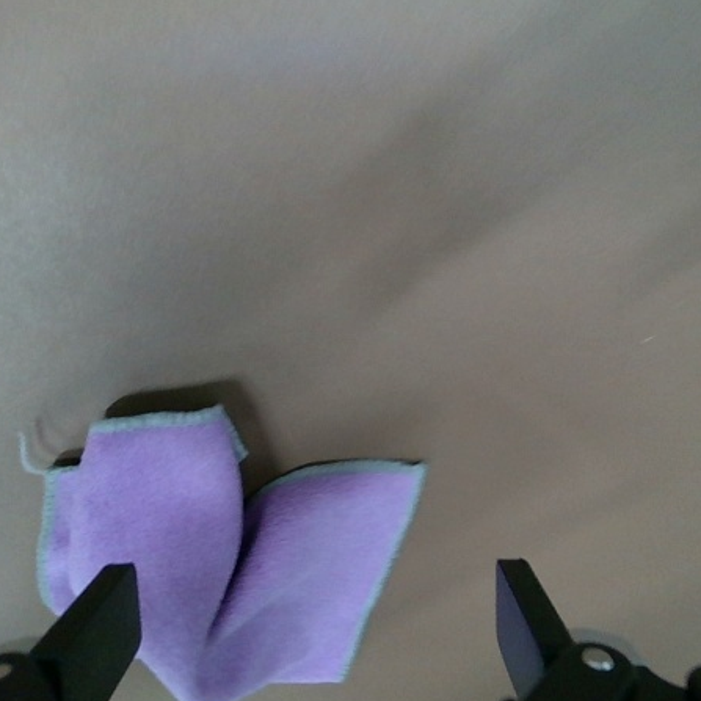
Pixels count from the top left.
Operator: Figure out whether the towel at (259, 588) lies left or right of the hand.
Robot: Left
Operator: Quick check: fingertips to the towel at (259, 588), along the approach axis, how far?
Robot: 11.7 cm
